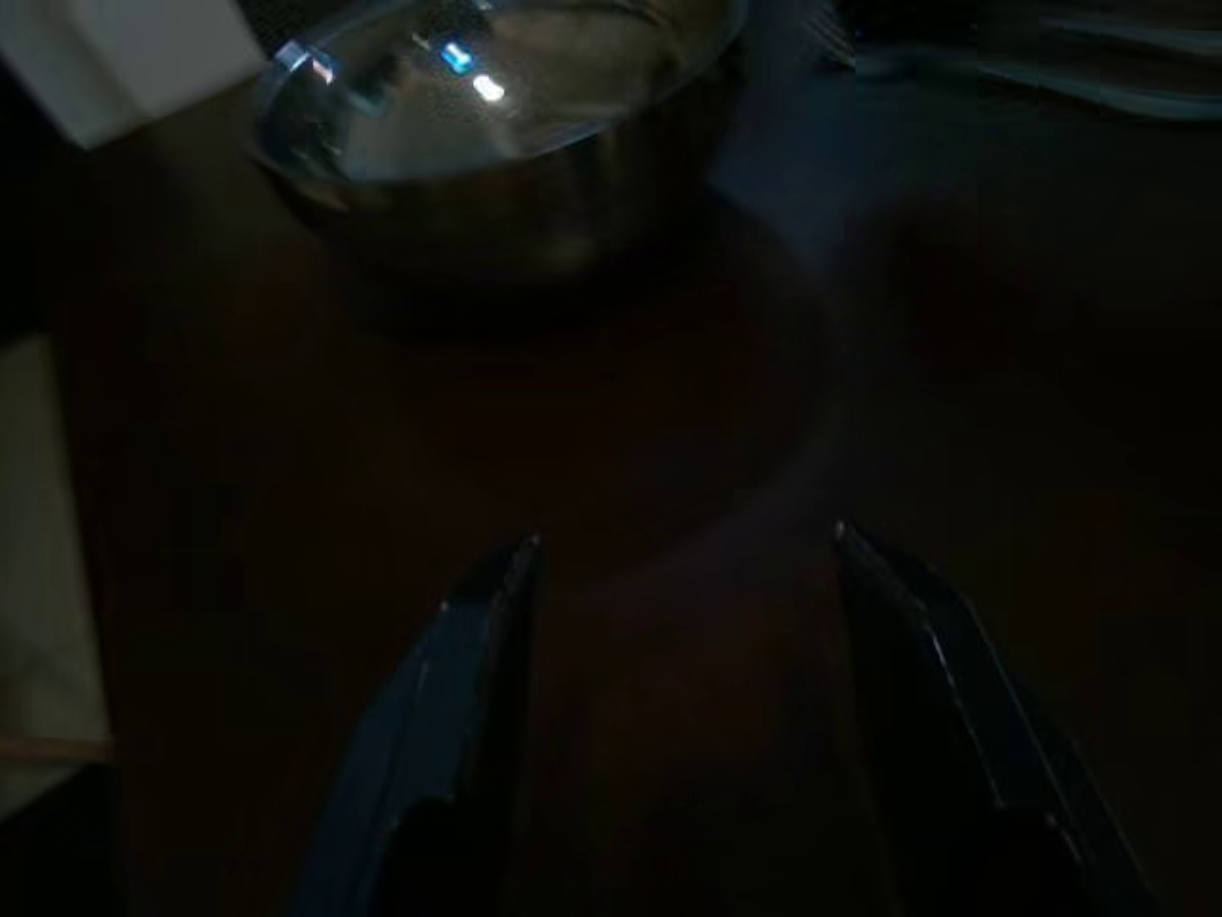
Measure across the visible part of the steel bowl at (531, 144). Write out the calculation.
Actual size ≈ 14.9 cm
Edges: (251, 144), (716, 144)
Size in pixels = 716 − 251 = 465 px
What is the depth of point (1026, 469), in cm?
18.2
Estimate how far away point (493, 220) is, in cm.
21.4
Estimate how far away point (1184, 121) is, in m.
0.243
